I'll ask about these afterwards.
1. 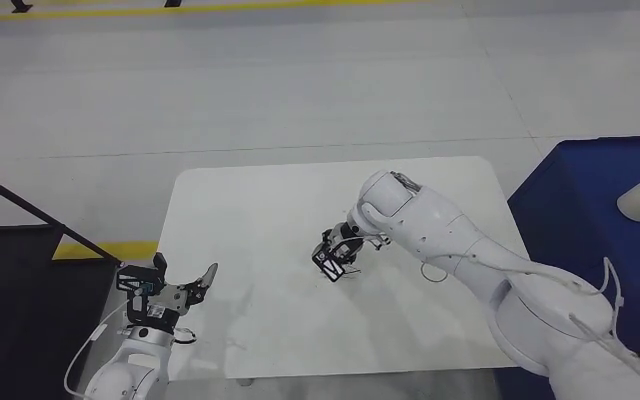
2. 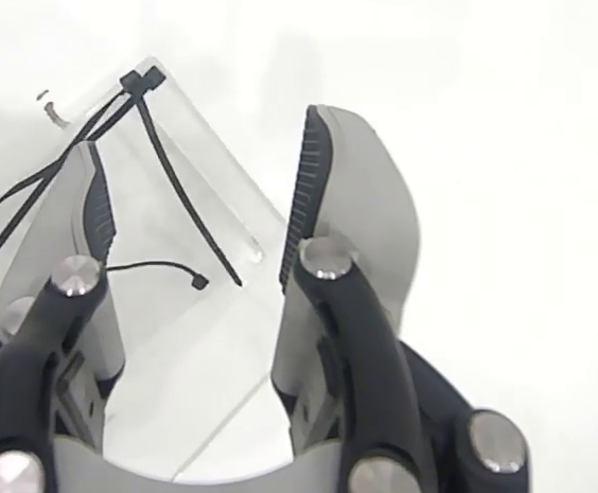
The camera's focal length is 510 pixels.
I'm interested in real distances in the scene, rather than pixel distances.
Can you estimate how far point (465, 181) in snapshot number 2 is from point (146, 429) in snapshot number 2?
16.4 cm

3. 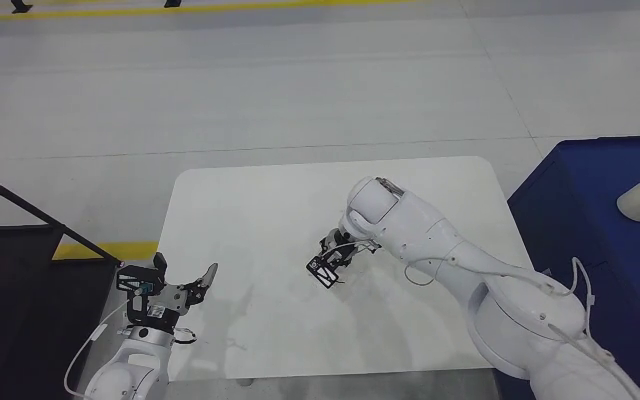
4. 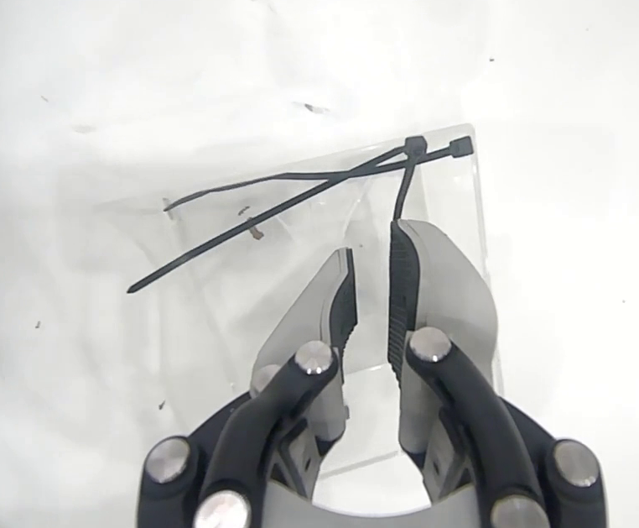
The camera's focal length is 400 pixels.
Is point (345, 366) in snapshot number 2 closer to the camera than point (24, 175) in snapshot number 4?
yes

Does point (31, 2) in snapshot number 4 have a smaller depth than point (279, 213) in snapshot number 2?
yes

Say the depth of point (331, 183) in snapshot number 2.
8.8 cm

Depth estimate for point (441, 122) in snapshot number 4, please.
13.5 cm

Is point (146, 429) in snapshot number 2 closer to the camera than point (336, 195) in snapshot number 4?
no

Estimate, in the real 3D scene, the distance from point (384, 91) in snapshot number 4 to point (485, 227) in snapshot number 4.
6.4 cm

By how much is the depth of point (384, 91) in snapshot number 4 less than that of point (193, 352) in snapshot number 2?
7.1 cm

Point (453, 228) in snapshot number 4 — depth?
14.8 cm

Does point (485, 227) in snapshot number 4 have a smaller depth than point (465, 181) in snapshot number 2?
yes

